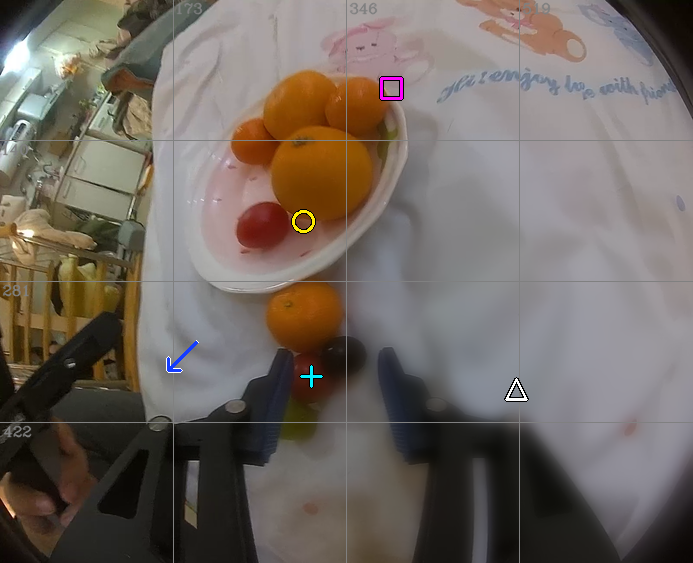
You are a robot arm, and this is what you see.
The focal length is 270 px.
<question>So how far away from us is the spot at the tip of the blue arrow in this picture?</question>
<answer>21.2 cm</answer>
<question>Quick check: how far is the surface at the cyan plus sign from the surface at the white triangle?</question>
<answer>10.6 cm</answer>
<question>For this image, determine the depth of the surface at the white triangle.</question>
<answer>9.5 cm</answer>
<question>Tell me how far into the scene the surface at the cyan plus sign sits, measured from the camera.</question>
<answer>14.0 cm</answer>
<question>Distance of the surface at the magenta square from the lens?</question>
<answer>15.7 cm</answer>
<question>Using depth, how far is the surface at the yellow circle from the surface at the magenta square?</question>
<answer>12.5 cm</answer>
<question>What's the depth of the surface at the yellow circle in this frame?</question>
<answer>18.3 cm</answer>
